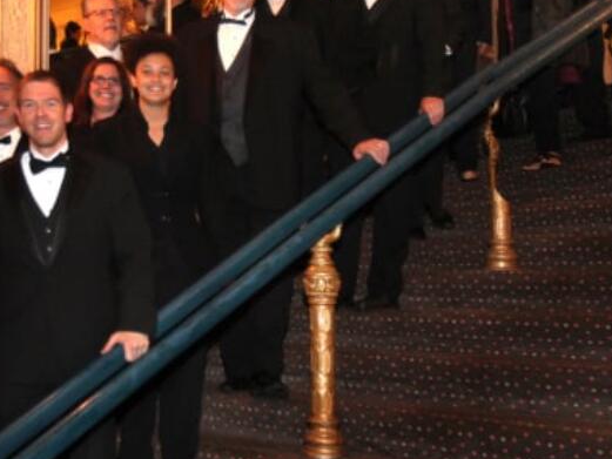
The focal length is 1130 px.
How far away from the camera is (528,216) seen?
15.7 ft

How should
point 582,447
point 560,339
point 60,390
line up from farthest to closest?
point 560,339, point 582,447, point 60,390

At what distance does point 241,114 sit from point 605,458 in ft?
5.47

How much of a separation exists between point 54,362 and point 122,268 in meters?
0.30

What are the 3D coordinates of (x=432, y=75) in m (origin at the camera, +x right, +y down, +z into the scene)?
(0.49, -0.60, 4.44)

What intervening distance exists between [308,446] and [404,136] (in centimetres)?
103

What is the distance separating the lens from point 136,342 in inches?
105

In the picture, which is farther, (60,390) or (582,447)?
(582,447)

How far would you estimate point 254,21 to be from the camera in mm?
3980

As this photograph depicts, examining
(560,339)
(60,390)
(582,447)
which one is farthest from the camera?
(560,339)

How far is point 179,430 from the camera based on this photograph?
3446 mm

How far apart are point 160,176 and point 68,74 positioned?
0.79 m

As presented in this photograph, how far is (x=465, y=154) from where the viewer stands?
18.5 ft

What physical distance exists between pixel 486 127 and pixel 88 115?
1.66 m

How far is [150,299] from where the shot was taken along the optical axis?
9.36 ft

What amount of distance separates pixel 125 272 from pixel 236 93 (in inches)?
48.0

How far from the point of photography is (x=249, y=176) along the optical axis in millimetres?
3922

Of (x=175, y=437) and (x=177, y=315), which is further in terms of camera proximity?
(x=175, y=437)

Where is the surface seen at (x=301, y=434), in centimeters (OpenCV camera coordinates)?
(-2, 66, 370)

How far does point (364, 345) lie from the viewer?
13.3 feet

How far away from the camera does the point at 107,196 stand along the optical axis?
2.97m

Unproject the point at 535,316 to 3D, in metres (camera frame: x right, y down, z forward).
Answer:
(0.76, 0.29, 3.87)

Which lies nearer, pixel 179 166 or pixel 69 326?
pixel 69 326
